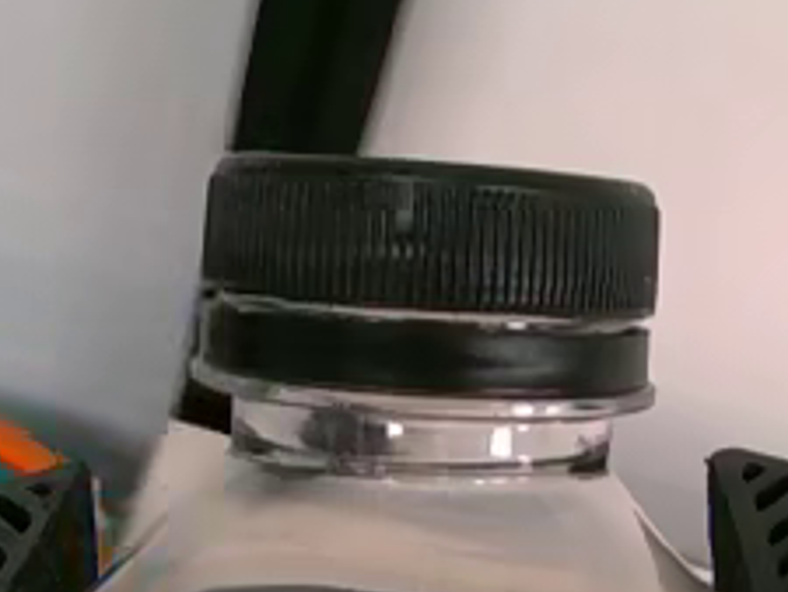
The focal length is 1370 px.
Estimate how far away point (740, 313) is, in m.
0.50
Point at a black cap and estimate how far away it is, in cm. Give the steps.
Location: (320, 243)
Endpoints: (203, 261), (654, 295)
Size in pixels = √((654 - 203)² + (295 - 261)²) = 452 px
Real size ≈ 3.6 cm
Depth = focal length × real size / size in pixels = 1370 × 3.6 / 452 = 10.9 cm
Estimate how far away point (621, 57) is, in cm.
42.8
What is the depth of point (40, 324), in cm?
54.4
